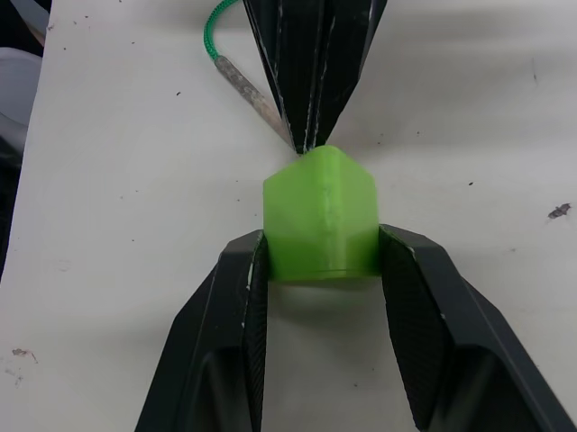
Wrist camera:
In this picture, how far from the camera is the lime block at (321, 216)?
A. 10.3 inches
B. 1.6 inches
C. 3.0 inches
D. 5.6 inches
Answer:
C
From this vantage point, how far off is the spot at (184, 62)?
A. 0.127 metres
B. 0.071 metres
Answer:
A
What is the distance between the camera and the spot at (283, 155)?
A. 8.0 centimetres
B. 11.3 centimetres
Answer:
B
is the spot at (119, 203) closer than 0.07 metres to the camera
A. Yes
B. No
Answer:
B
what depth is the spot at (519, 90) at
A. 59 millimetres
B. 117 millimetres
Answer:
B
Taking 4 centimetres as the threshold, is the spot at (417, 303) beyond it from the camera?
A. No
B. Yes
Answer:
B
